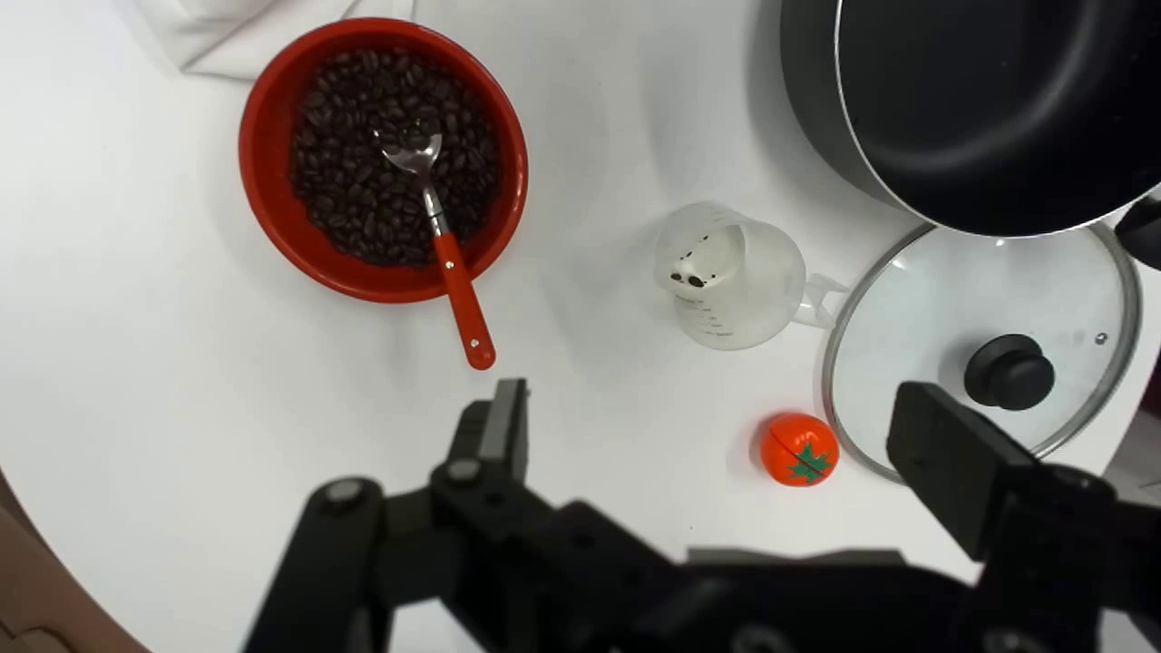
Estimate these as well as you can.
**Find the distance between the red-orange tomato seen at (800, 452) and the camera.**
51.2 centimetres

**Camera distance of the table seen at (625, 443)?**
54.3 centimetres

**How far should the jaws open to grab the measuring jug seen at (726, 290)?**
8.4 centimetres

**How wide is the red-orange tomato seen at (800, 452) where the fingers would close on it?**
6.1 centimetres

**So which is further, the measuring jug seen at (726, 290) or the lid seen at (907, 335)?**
The lid

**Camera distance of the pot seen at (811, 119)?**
40.2 centimetres

